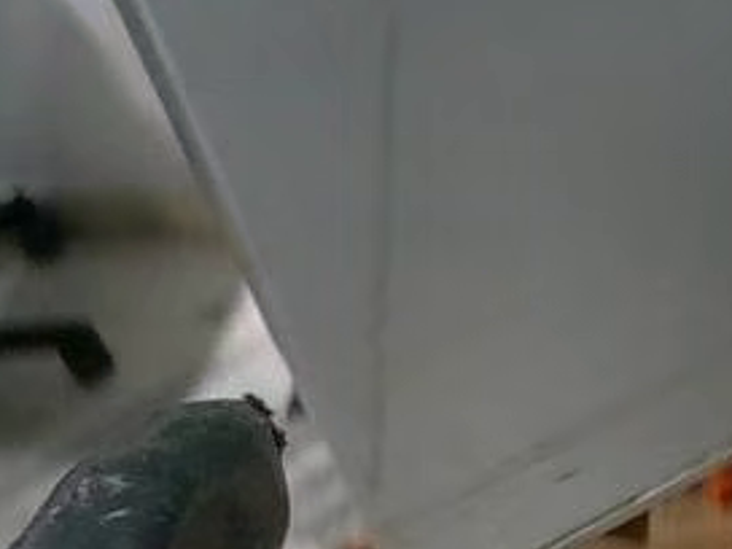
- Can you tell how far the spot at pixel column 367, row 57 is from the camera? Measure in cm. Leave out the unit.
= 46.7
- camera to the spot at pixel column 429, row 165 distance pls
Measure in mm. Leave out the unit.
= 507
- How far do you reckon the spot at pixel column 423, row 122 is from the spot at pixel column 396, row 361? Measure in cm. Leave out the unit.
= 13.1
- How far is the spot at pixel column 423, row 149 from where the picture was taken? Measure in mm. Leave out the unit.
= 502
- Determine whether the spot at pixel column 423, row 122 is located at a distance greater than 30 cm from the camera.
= Yes
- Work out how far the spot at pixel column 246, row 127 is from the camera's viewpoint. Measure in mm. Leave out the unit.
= 460
